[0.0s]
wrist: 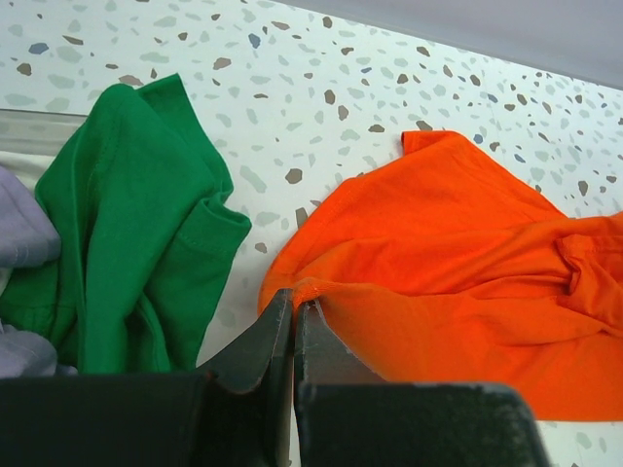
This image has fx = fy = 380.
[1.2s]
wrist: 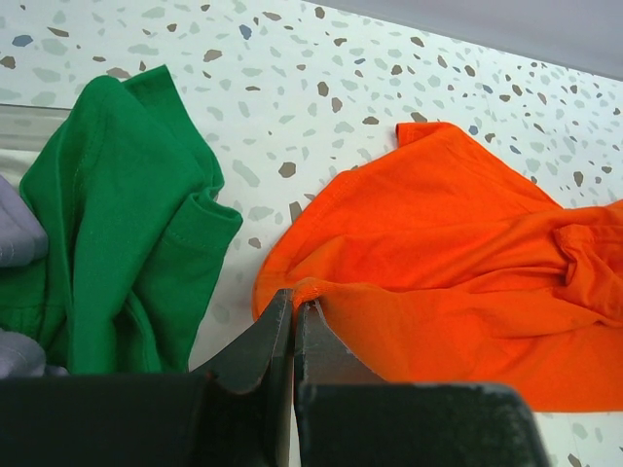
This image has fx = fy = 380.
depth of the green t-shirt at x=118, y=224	17.0 centimetres
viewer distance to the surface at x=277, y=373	7.7 centimetres
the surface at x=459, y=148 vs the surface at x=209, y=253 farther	the surface at x=459, y=148
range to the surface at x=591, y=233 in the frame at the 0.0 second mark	39.5 centimetres
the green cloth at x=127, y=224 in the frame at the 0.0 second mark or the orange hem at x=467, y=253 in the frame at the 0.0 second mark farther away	the orange hem
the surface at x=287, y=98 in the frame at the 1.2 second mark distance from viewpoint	38.0 centimetres
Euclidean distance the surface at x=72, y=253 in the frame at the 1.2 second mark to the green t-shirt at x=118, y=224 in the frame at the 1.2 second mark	3.5 centimetres
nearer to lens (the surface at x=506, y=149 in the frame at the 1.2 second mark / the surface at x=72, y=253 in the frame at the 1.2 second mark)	the surface at x=72, y=253 in the frame at the 1.2 second mark
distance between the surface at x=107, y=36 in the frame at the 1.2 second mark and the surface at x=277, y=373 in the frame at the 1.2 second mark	39.5 centimetres
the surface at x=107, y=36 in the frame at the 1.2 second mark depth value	35.0 centimetres
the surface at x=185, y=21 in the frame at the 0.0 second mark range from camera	39.3 centimetres
